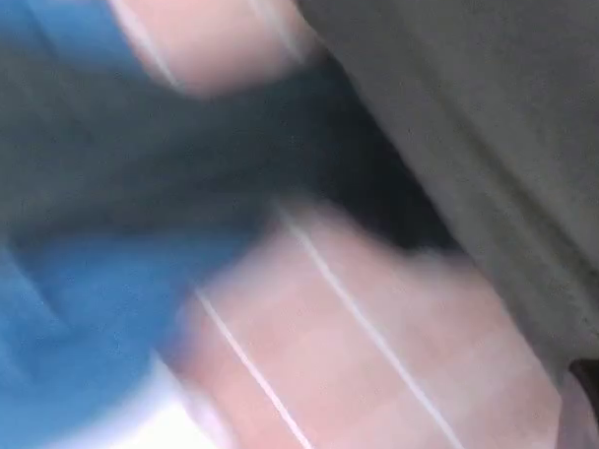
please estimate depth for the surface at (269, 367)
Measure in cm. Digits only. 34.7
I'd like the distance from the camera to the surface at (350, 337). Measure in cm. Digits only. 33.7
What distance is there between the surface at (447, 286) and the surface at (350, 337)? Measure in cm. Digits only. 4.2
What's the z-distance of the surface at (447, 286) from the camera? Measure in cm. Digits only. 32.5
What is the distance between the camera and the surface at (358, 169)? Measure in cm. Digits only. 33.7
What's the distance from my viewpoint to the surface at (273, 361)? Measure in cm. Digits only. 34.7
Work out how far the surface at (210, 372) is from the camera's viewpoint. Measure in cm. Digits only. 35.5
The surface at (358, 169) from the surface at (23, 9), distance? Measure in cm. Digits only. 13.7
